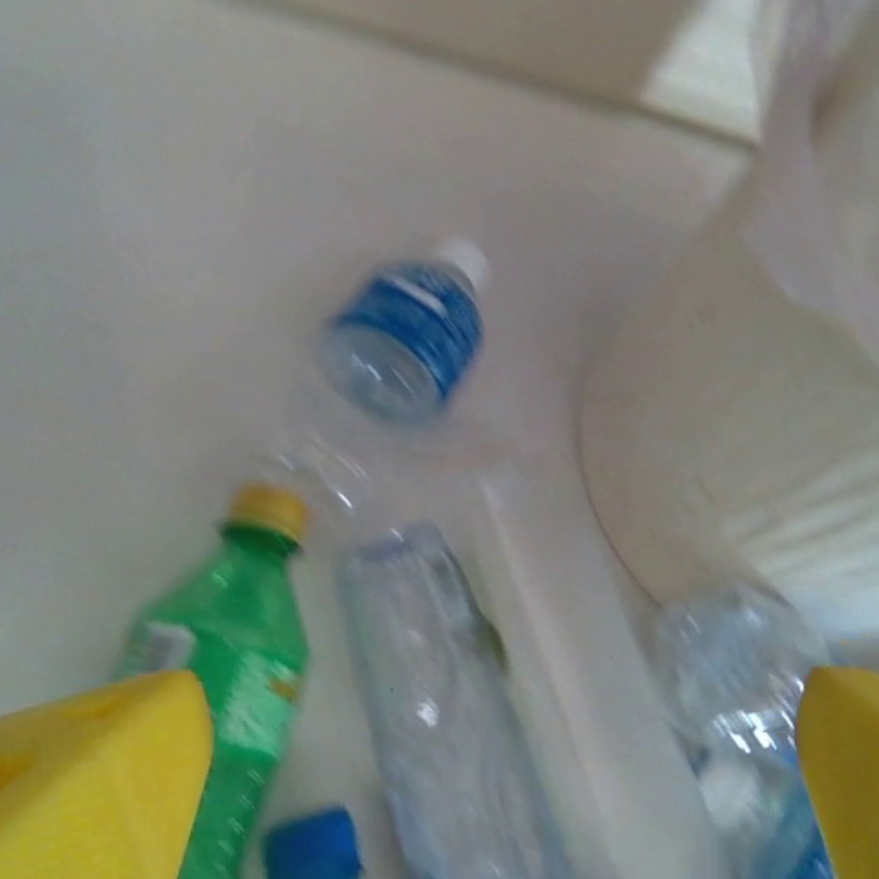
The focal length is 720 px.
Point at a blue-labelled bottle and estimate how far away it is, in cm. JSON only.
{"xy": [407, 339], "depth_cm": 30.0}
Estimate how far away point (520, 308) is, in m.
0.416
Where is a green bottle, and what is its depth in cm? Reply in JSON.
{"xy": [233, 678], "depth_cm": 22.5}
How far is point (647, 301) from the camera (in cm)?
32.4
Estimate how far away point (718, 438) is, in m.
0.257
